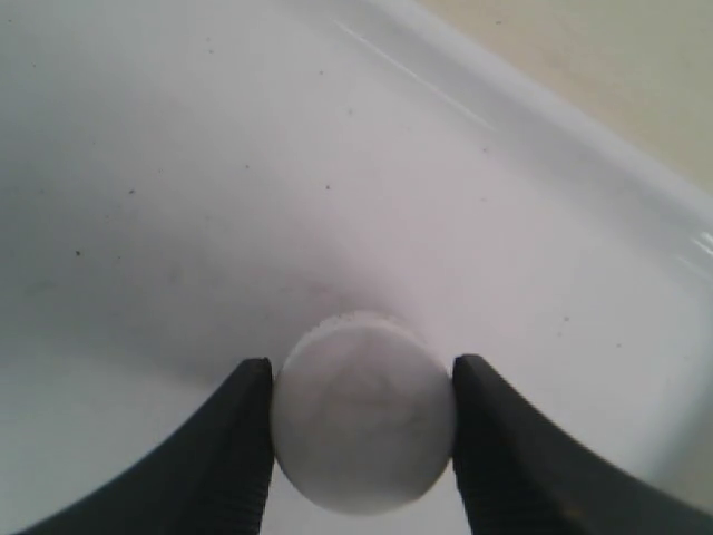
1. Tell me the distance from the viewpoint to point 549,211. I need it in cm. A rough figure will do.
15 centimetres.
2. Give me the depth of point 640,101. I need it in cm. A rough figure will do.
15 centimetres.
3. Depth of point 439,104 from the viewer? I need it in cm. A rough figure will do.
15 centimetres.
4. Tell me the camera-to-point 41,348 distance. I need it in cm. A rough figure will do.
15 centimetres.
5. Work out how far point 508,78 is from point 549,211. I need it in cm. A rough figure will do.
4 centimetres.
